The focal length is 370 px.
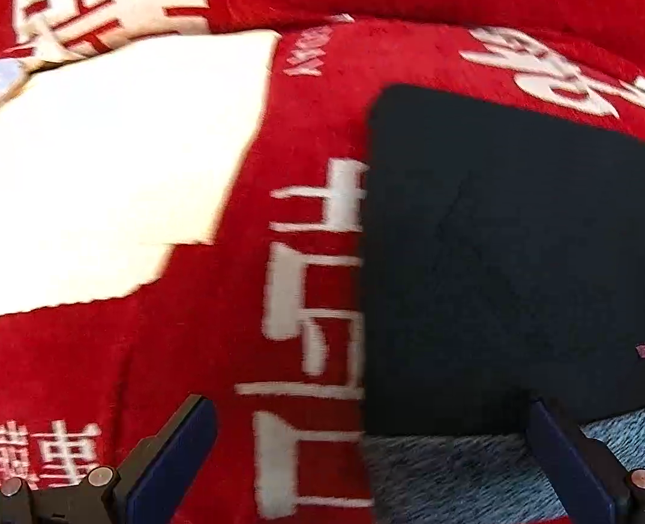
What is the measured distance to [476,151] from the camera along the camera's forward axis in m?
0.15

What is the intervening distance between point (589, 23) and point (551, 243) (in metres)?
0.41

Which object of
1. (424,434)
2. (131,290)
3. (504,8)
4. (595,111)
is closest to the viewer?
(424,434)

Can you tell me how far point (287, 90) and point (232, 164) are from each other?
98mm

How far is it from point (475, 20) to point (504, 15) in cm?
3.8

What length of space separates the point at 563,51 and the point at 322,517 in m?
0.52

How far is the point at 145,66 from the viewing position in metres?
0.35

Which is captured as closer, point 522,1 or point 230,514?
point 230,514

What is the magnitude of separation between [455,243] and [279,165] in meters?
0.14

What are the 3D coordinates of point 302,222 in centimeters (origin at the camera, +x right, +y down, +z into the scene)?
(-1.1, -2.3, 20.9)

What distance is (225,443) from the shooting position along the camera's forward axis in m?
0.16

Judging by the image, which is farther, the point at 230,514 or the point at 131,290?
the point at 131,290

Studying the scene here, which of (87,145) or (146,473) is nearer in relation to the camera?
(146,473)

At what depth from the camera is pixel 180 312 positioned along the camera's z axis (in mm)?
196

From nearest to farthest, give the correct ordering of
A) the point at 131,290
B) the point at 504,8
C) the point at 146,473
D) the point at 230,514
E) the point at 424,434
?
the point at 146,473
the point at 424,434
the point at 230,514
the point at 131,290
the point at 504,8

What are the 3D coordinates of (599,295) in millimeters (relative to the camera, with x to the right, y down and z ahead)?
(111, 12, 119)

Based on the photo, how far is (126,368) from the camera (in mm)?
186

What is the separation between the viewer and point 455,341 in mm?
124

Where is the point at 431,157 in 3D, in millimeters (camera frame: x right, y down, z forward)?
(48, -48, 158)

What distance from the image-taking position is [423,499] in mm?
107

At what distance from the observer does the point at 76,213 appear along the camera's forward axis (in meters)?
0.24

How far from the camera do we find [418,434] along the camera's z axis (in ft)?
0.38

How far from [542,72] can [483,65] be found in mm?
70
